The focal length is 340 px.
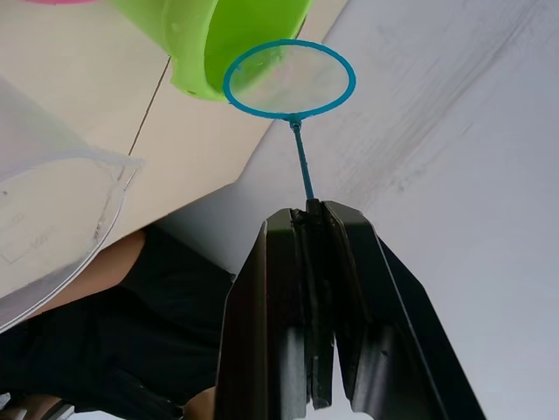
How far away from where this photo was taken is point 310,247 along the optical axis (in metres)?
0.078

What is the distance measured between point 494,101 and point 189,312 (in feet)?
2.505

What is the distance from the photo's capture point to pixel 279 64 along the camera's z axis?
0.646 feet

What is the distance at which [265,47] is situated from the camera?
0.208m

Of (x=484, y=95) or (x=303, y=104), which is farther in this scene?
(x=484, y=95)

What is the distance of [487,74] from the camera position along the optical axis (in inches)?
22.26

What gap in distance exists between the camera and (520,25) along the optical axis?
1.743 ft

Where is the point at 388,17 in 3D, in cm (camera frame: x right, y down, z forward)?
(19.1, -33.4, 59.4)

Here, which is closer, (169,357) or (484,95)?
(484,95)

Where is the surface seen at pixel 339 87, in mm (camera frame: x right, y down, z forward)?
(35, -71, 202)

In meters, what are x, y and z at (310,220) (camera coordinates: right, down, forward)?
(0.008, 0.003, 0.084)

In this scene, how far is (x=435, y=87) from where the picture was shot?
1.973ft

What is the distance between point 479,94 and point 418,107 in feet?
0.320

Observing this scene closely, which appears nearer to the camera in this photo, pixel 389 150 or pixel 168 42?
pixel 168 42

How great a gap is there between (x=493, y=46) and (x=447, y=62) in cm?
6.9

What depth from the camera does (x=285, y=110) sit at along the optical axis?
0.197 metres

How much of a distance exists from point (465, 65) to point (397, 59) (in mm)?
112

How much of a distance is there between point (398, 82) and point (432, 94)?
0.064 m

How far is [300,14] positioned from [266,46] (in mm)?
43

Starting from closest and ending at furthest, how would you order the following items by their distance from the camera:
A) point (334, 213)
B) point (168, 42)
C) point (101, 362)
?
1. point (334, 213)
2. point (168, 42)
3. point (101, 362)

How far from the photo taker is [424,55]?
23.29 inches

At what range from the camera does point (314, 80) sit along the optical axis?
20.2cm

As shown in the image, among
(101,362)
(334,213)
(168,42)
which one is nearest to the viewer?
(334,213)
